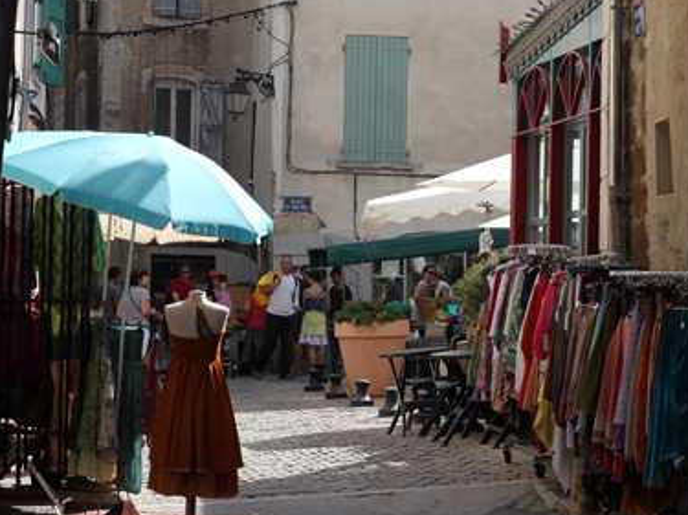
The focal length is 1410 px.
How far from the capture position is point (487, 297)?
466 inches

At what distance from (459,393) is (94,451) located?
6156 millimetres

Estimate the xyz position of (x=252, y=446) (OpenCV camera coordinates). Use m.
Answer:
(-0.84, 1.73, 12.96)

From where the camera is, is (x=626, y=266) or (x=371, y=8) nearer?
(x=626, y=266)

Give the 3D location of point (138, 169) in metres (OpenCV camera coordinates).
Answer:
(-1.26, -0.54, 8.69)

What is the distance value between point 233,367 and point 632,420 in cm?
1445

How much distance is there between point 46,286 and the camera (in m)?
9.03

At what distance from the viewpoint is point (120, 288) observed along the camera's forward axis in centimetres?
1929

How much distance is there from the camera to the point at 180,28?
27.0m

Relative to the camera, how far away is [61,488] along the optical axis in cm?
925

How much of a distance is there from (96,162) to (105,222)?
10700 mm

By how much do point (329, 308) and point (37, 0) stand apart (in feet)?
21.6

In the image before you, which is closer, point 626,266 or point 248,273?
point 626,266

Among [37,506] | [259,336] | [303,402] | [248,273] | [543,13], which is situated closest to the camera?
[37,506]

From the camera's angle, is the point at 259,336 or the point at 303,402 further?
the point at 259,336

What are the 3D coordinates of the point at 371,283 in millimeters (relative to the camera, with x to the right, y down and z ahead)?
(451, 420, 23088)

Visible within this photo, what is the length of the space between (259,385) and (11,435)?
1080 cm

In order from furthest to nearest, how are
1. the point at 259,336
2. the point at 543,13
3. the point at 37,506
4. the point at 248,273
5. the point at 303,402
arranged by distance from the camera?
the point at 248,273
the point at 259,336
the point at 303,402
the point at 543,13
the point at 37,506

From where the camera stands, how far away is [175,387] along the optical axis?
8.15 meters

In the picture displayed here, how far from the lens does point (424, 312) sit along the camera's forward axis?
59.1 feet

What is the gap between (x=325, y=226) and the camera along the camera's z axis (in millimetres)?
23300

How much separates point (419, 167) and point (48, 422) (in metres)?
14.9

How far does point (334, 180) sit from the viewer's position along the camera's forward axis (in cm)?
2322
